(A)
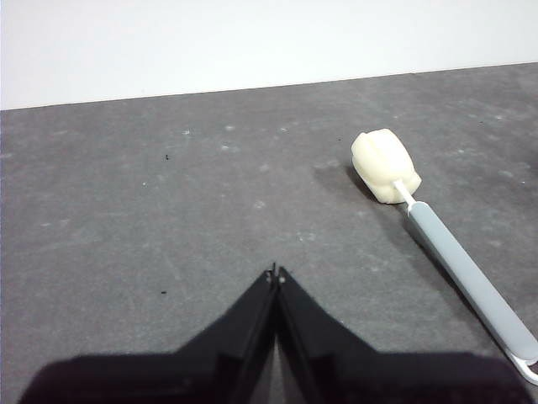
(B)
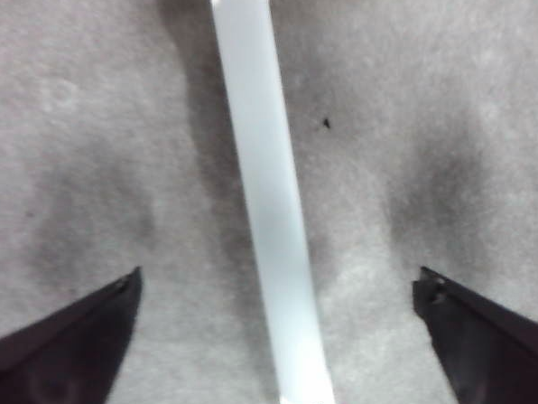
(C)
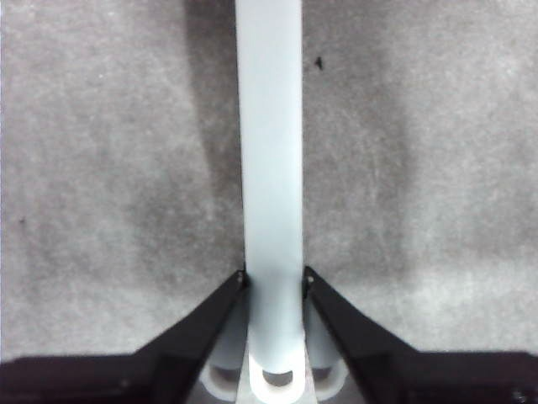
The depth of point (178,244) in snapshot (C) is 5 in.
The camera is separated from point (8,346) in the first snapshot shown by 10 in.
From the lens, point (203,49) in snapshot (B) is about 6 in away.
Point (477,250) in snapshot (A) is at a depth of 13 in.
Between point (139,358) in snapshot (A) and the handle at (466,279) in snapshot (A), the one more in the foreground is point (139,358) in snapshot (A).
